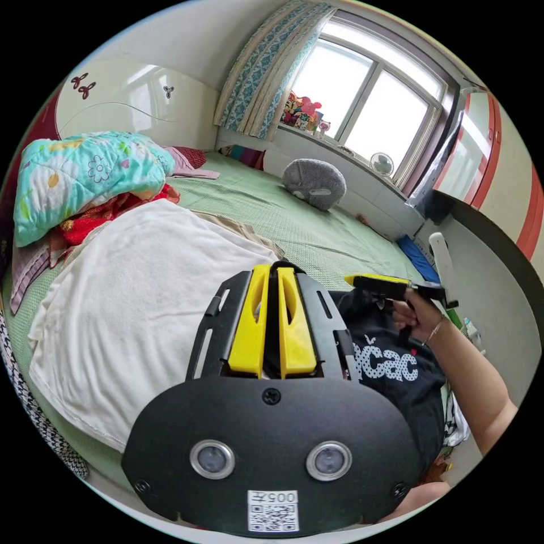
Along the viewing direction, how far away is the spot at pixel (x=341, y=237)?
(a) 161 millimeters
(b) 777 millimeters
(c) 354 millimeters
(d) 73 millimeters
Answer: b
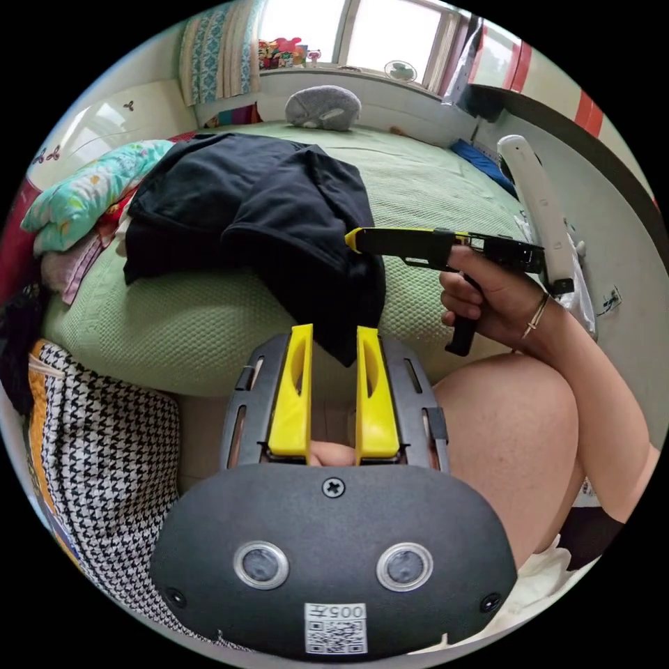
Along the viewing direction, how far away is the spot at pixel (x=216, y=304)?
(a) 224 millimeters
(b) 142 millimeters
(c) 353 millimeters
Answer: a
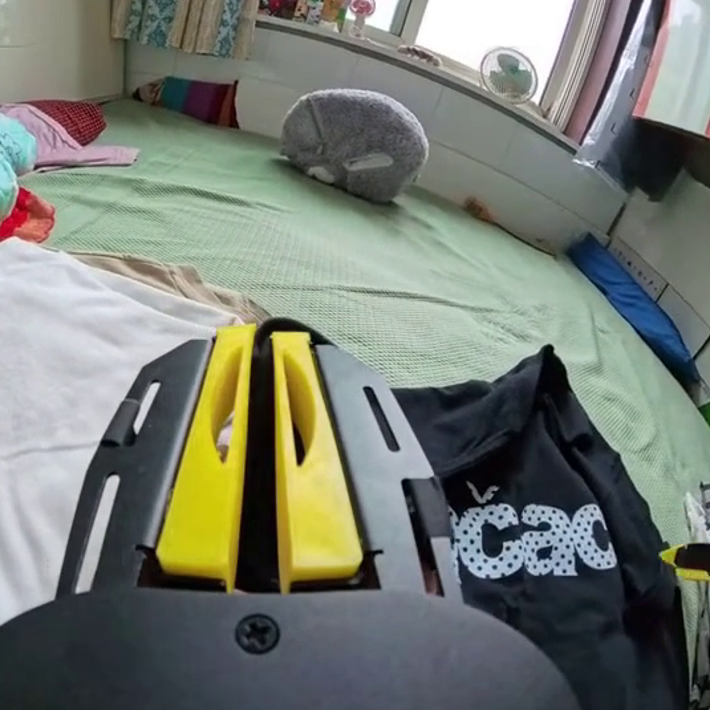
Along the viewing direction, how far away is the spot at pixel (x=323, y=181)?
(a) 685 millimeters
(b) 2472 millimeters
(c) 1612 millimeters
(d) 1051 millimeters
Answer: d
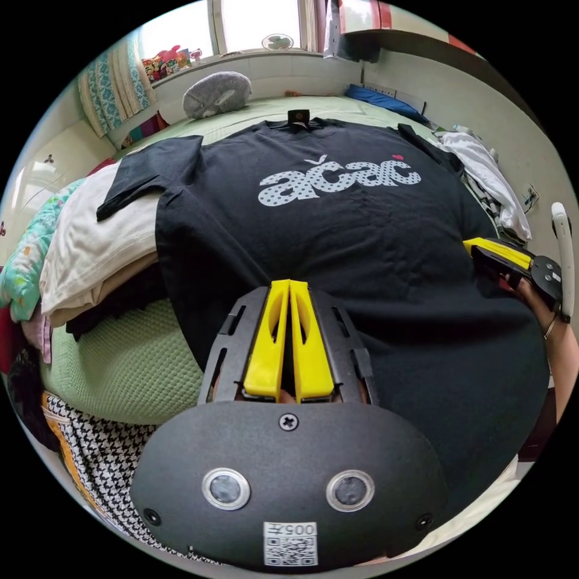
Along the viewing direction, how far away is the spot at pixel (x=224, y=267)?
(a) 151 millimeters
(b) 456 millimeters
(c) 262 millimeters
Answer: a
